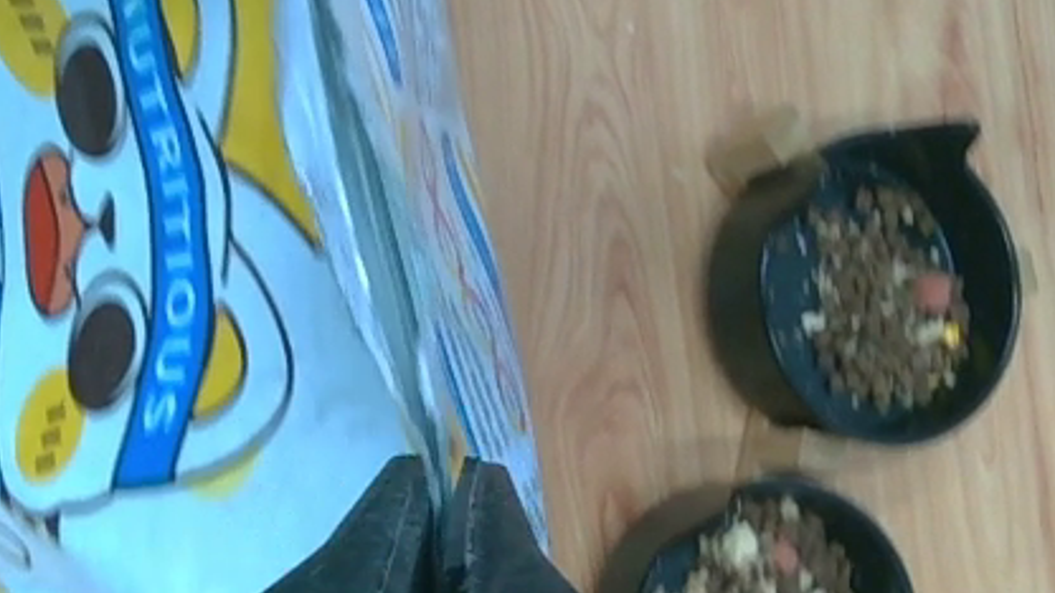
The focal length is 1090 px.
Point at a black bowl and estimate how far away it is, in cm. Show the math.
Location: (909, 160)
Opposite edges: (708, 319), (1018, 267)
Apparent size = sqrt((1018 - 708)^2 + (319 - 267)^2) = 314 px
True size ≈ 13.2 cm
Distance from the camera = focal length * true size / apparent size = 1090 * 13.2 / 314 = 45.8 cm
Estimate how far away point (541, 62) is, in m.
0.444
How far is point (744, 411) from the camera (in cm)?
46.6
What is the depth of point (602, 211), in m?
0.450
